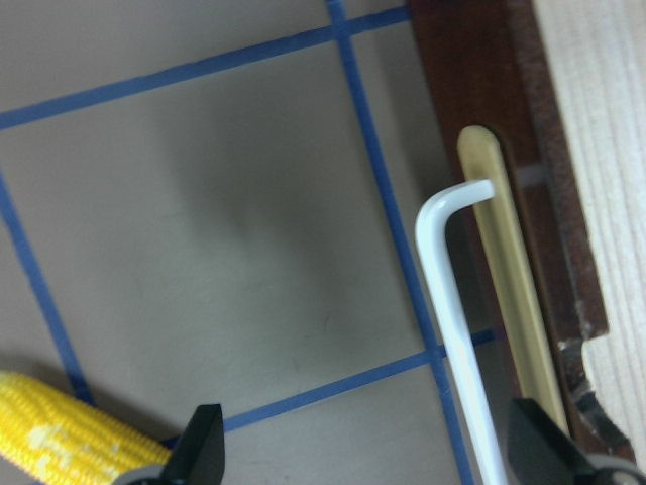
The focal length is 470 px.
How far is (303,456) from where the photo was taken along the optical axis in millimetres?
344

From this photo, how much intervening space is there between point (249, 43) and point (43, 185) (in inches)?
6.19

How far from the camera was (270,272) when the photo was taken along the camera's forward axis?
0.318 meters

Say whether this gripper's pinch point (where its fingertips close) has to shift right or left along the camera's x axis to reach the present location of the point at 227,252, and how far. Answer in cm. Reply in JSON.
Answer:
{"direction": "left", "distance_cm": 7.9}

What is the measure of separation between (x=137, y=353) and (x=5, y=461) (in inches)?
4.09

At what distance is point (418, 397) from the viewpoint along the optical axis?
0.345 m

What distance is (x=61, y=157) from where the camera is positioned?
292mm

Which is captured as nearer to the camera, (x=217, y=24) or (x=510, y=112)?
(x=510, y=112)

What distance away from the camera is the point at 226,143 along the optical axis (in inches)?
11.85

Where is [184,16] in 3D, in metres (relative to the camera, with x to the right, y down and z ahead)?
(-0.089, -0.140, 0.291)

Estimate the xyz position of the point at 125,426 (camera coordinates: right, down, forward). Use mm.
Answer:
(-136, 124, 313)

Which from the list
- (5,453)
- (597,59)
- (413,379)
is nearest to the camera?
(597,59)

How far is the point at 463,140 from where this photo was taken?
235 millimetres

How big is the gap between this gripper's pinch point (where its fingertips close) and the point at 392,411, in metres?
0.200

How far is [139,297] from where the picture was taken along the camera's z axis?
311 millimetres

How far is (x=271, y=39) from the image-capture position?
297 millimetres

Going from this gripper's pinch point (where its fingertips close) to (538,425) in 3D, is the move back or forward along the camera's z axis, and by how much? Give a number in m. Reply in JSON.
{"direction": "back", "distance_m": 0.034}

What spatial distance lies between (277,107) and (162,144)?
0.077 metres

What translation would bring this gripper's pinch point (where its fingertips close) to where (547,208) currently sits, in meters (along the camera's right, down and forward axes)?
(0.083, -0.073, 0.041)

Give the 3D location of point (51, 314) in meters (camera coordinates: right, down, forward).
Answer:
(-0.181, 0.048, 0.306)

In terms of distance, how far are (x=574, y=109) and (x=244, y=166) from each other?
0.191 metres

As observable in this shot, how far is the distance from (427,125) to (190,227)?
172mm

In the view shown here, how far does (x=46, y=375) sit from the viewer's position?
1.025 feet

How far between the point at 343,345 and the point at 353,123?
0.154 metres

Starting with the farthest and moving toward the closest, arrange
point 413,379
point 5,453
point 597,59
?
point 413,379
point 5,453
point 597,59

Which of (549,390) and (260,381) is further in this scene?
(260,381)

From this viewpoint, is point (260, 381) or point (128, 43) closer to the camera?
point (128, 43)
